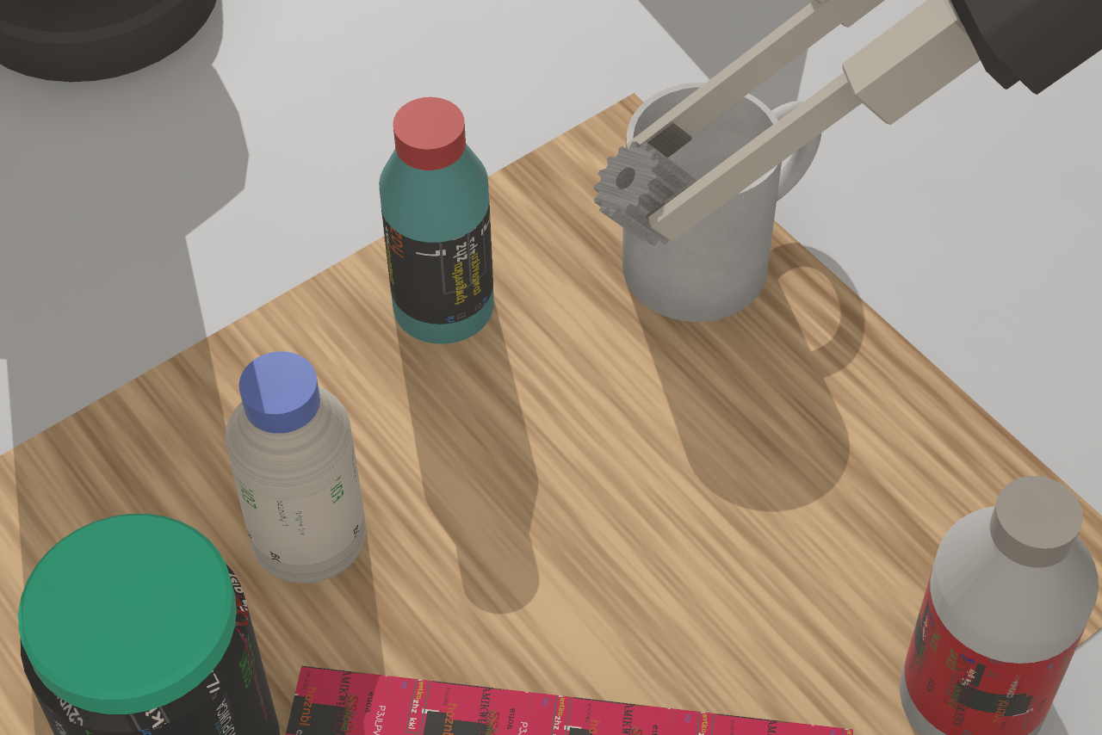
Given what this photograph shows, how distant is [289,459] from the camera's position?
2.515 feet

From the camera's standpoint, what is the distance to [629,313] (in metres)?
0.918

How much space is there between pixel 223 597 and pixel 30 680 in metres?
0.074

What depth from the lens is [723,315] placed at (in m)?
0.914

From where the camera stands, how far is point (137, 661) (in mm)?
671

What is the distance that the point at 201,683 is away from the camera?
2.242 feet

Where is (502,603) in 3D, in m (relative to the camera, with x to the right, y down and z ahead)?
(-0.020, 0.099, 0.826)

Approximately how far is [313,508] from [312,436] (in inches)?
1.43

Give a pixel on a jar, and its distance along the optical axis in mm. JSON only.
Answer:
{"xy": [142, 634], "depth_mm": 677}

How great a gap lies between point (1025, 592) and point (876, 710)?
0.122m

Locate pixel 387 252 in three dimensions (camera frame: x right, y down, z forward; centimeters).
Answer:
(-7.3, -5.1, 87.8)

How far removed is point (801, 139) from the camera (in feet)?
2.083

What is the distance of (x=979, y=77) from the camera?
1.008m

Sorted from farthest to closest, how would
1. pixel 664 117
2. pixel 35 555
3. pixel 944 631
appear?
pixel 35 555, pixel 944 631, pixel 664 117

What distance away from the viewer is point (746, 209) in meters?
0.857

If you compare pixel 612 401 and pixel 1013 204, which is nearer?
pixel 612 401

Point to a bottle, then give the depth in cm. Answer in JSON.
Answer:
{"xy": [295, 471], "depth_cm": 76.9}

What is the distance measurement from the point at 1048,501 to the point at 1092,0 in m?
0.199
